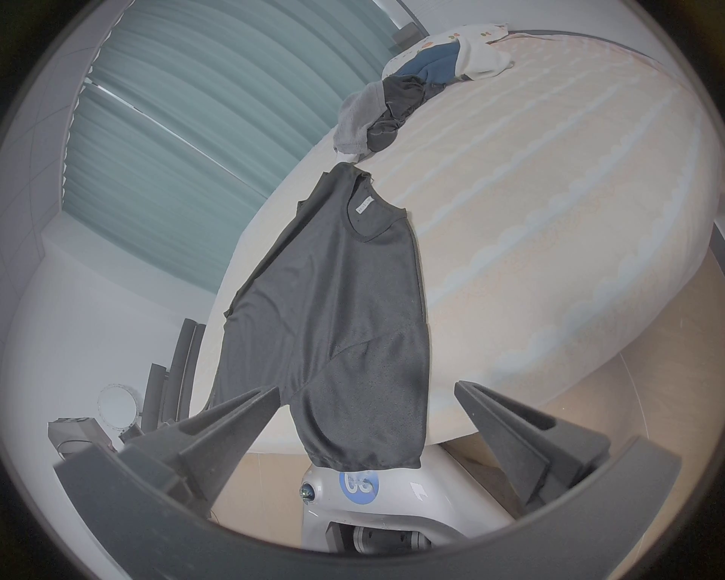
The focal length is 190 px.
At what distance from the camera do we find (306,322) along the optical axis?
25.2 cm

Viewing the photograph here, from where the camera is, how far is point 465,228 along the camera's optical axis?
16.6 cm

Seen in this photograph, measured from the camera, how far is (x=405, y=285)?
18.2 centimetres

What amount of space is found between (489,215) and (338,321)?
185mm

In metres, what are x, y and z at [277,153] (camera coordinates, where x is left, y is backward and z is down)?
(0.665, -1.264, -1.066)

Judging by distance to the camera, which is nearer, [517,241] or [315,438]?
[517,241]

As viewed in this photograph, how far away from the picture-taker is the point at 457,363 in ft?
0.415

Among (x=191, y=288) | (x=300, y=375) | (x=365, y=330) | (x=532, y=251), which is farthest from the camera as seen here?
(x=191, y=288)

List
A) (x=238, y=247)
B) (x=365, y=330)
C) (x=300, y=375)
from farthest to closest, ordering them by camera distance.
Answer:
(x=238, y=247) → (x=300, y=375) → (x=365, y=330)

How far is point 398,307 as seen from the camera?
0.581 ft

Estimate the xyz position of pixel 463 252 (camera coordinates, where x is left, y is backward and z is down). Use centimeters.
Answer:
(-8.9, -15.8, -3.3)

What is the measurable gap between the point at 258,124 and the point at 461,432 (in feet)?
6.007

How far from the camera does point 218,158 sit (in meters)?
1.152

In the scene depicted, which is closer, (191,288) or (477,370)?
(477,370)

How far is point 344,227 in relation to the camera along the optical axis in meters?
0.297

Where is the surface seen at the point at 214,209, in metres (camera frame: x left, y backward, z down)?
(1.359, -1.454, -0.740)

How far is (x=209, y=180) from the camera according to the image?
1252mm

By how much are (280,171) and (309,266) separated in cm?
152.5

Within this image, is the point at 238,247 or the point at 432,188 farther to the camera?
the point at 238,247

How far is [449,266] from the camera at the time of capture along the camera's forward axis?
16.3 cm

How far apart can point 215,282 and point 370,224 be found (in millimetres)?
2616

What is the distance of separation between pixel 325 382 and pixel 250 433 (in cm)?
12.9

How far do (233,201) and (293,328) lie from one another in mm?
1786
